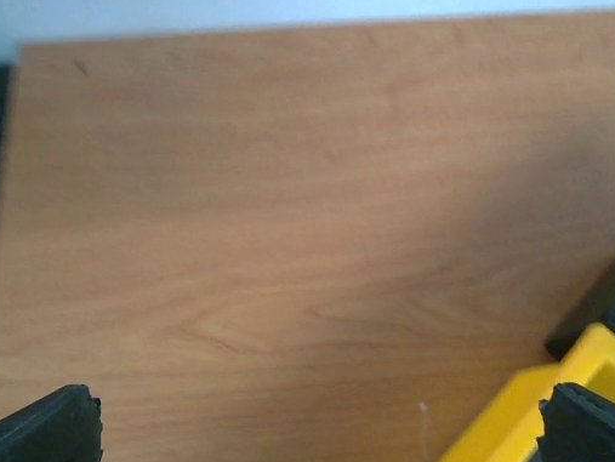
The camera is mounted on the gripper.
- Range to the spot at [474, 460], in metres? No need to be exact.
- About 0.19 m.
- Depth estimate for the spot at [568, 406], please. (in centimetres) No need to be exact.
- Close to 8 cm.
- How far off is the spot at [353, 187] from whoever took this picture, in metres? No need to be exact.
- 0.28 m or so.
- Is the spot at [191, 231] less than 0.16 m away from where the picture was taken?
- nope
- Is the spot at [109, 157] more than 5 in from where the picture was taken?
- yep
